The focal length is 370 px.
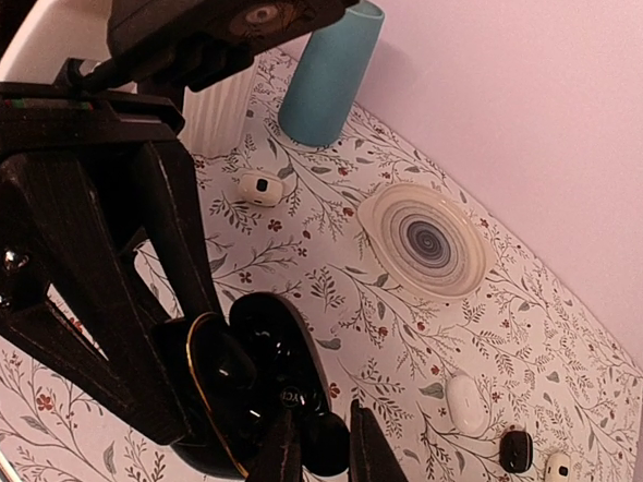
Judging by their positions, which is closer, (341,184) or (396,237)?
(396,237)

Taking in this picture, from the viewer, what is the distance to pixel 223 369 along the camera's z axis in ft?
0.291

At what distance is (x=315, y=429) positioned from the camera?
0.282 ft

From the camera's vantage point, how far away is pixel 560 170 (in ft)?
1.604

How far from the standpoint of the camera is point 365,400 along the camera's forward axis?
0.350 meters

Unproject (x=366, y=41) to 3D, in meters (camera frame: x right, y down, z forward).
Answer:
(0.055, -0.240, 0.404)

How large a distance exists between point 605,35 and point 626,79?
0.066 m

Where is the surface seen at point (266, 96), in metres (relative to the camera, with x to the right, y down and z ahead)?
(-0.090, -0.235, 0.570)

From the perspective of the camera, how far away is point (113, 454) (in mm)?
244

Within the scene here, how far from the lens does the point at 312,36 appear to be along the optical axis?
419mm

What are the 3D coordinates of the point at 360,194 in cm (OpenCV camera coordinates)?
(5.4, -6.4, 51.3)

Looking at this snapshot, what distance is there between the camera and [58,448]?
226mm

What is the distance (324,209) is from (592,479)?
0.563 m

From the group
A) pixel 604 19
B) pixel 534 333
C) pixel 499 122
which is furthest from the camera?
pixel 499 122

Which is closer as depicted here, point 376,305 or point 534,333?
point 376,305

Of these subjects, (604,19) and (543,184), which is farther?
(543,184)

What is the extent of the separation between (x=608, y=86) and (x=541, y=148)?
148 mm

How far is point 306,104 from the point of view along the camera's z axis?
47.8cm

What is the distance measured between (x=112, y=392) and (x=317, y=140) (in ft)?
1.583

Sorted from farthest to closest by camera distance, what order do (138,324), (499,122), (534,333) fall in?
(499,122) → (534,333) → (138,324)

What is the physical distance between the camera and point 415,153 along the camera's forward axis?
62.1cm

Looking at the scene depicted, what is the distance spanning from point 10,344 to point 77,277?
312 mm

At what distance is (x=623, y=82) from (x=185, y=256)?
0.563m
